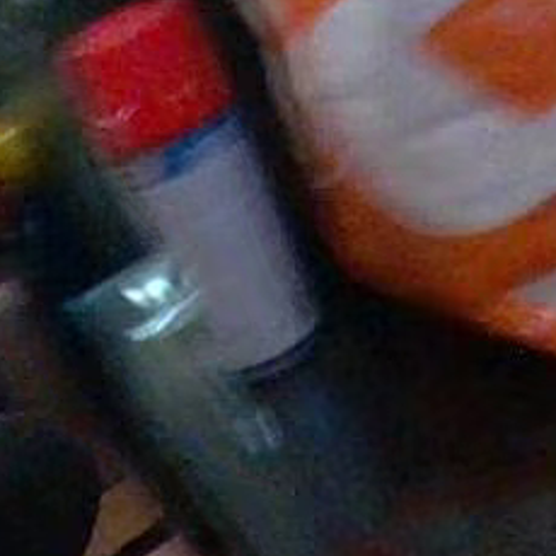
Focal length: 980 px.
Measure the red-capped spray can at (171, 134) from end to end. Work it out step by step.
Real size ≈ 18.3 cm
Opposite edges: (114, 13), (278, 358)
Size in the image = √((278 − 114)² + (358 − 13)²) = 382 px
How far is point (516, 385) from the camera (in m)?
0.442
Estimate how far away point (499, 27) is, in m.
0.334
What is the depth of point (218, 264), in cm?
46.5
